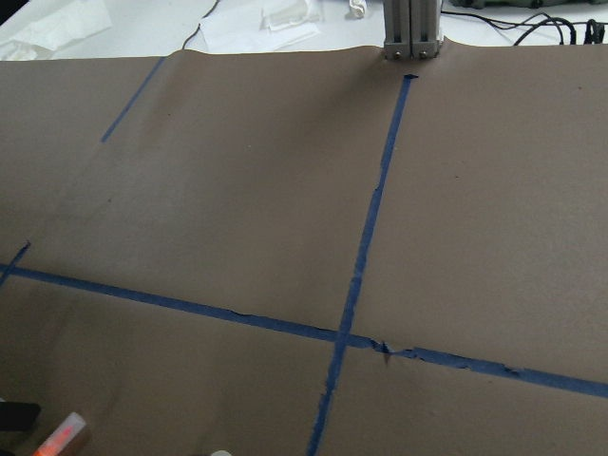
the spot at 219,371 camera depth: 14.9 inches
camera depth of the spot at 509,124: 18.2 inches
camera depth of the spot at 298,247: 17.1 inches
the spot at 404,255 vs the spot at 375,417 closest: the spot at 375,417
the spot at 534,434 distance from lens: 11.8 inches
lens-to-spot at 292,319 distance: 15.4 inches
